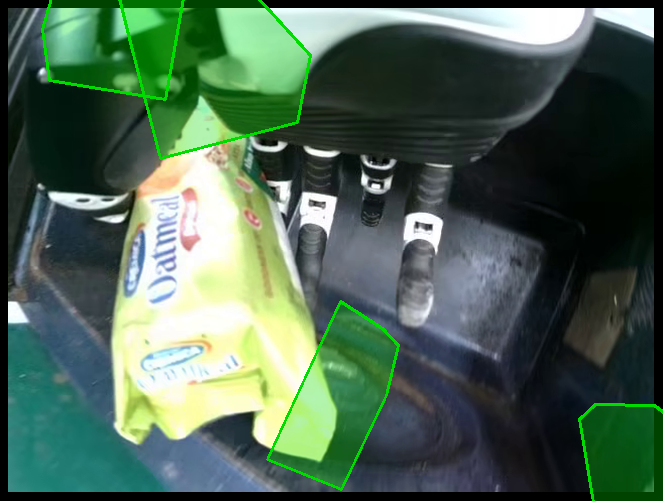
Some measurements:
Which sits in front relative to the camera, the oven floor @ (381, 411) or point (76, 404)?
point (76, 404)

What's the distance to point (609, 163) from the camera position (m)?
0.178

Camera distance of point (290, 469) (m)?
0.116

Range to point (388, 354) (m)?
0.321

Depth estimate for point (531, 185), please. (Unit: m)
0.289

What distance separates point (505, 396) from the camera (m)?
0.287

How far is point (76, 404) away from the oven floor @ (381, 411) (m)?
0.173

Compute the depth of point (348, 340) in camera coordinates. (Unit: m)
0.328

